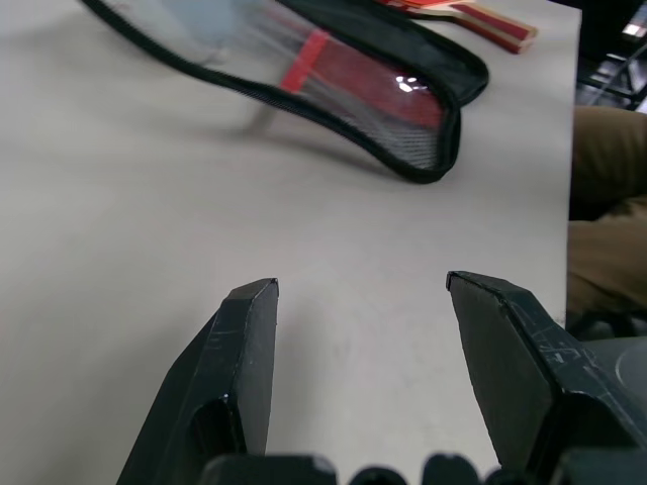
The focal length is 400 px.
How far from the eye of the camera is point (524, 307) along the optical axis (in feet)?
0.243

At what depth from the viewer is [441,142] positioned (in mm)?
247

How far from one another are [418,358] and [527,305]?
0.316 ft

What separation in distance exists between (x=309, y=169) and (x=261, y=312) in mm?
149

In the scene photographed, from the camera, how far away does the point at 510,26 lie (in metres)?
0.376

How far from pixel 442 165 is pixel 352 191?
5.8cm

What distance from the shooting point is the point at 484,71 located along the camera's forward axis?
0.320 meters

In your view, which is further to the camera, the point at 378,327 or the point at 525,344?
the point at 378,327

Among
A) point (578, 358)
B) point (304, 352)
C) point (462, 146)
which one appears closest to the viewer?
point (578, 358)

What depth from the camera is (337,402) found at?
0.482ft

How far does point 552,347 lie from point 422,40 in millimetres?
340

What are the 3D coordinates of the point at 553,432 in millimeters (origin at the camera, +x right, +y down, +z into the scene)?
(35, 29, 61)

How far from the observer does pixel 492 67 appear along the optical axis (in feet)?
1.136

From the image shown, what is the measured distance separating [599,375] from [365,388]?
10.2cm

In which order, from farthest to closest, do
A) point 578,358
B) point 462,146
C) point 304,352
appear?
point 462,146
point 304,352
point 578,358

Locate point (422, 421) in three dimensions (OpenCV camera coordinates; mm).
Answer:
(36, 66, 147)

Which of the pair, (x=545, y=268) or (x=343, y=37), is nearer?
(x=545, y=268)

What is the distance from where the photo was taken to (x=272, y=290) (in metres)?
0.107

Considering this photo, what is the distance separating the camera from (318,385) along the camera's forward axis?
14.9 centimetres

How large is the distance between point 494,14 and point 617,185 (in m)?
0.593

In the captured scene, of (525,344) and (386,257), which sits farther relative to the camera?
(386,257)

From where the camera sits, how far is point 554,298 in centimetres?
19.7

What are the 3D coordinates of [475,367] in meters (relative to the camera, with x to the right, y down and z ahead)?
(0.034, 0.028, 0.089)
